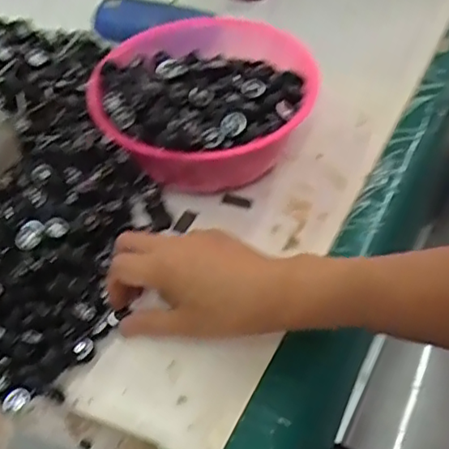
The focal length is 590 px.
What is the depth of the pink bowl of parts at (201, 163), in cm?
53.9
